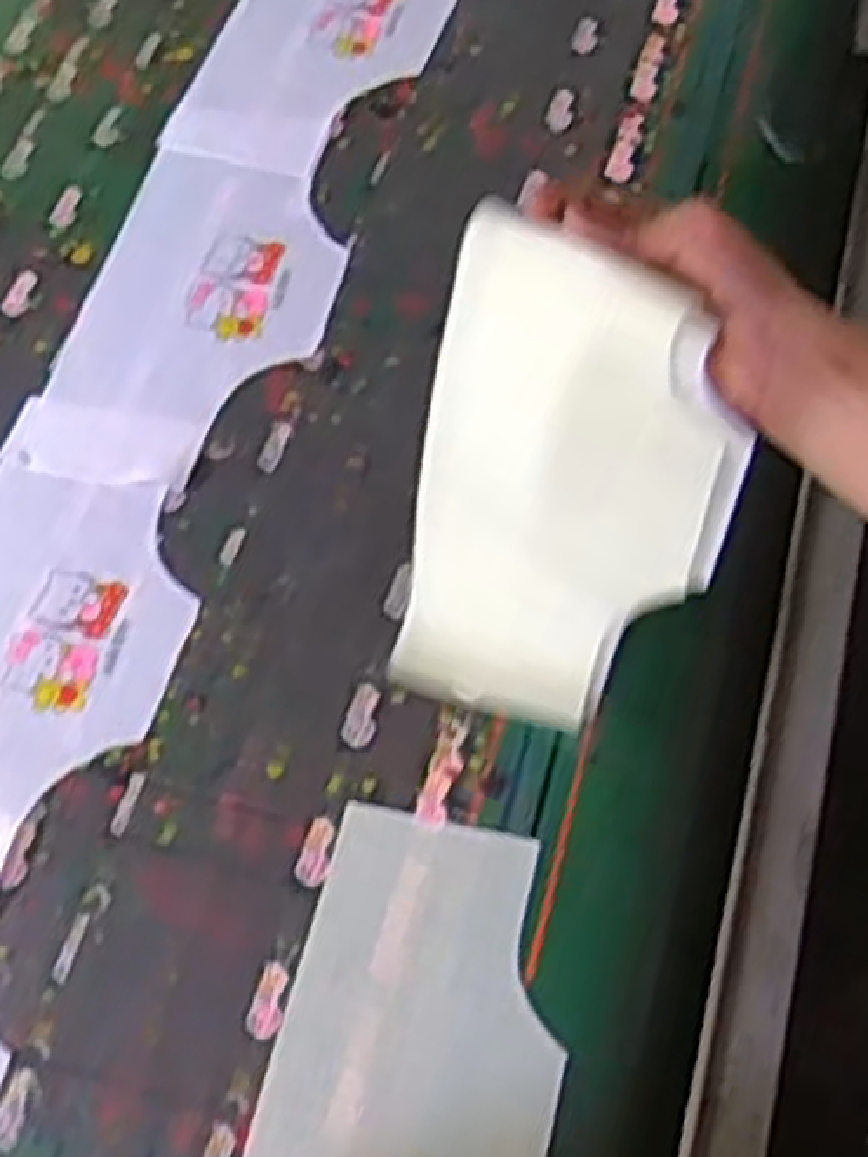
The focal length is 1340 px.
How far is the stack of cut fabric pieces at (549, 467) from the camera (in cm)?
61.0
